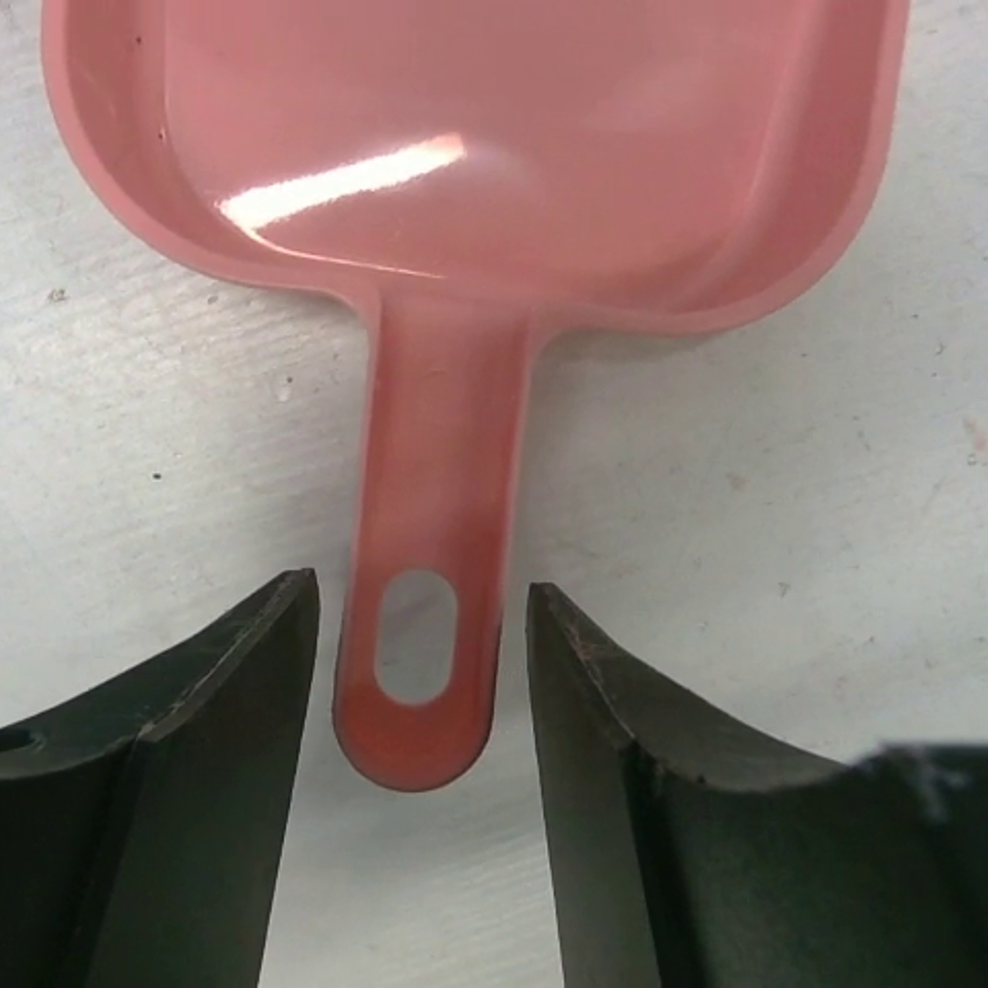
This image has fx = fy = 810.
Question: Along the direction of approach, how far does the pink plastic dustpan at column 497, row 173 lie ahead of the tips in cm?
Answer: 6.7

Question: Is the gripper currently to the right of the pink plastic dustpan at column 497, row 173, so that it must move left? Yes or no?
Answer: no

